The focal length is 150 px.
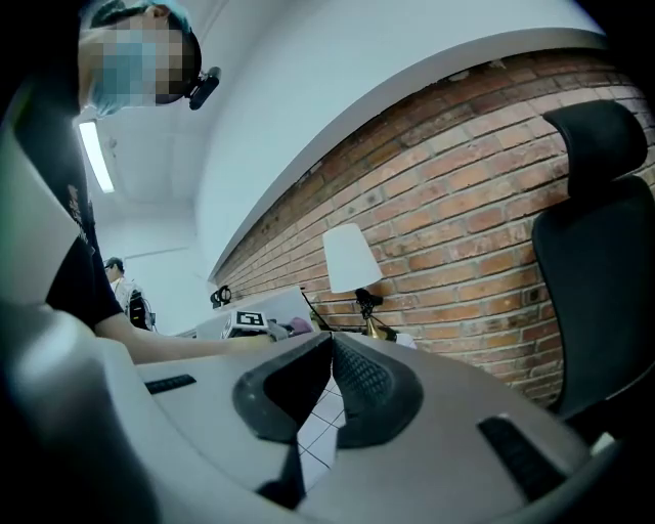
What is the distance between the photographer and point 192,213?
2362 millimetres

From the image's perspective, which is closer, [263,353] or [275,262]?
[263,353]

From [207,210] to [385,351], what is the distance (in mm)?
2106

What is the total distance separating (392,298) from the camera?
1.602ft

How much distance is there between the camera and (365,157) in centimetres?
45.9

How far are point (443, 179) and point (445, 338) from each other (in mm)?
471

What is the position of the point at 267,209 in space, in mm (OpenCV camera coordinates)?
(-340, -267, 792)

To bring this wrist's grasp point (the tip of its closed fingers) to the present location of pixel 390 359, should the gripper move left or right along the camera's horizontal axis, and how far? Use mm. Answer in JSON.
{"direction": "right", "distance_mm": 38}

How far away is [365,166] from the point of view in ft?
1.531

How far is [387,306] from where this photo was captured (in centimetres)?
50.4

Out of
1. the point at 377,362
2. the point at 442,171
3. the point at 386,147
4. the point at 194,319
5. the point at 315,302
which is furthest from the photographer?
the point at 194,319

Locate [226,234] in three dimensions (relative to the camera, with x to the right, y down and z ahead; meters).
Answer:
(-0.797, -0.179, 1.059)

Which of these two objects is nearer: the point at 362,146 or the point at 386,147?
the point at 386,147

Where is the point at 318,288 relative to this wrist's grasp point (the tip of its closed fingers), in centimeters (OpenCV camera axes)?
(-4.3, 8.7, 59.8)

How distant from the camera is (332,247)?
0.430 m

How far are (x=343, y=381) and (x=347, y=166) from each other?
0.594 meters

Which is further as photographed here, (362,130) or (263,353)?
(362,130)

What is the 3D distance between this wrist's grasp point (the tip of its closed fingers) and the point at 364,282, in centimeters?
28.7

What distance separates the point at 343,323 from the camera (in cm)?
64.6

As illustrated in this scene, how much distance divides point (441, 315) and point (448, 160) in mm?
446

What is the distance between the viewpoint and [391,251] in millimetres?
468

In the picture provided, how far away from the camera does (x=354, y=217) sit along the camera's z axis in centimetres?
53.2

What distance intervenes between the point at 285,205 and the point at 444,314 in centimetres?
82.3

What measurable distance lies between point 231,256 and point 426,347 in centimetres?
176.8

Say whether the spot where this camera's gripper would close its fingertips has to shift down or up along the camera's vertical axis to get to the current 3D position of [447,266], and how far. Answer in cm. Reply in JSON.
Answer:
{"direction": "up", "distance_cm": 2.9}

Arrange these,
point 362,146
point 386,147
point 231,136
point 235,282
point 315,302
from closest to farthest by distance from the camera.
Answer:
point 386,147, point 362,146, point 315,302, point 231,136, point 235,282

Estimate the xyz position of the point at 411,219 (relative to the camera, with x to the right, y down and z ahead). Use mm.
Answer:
(240, -112, 412)
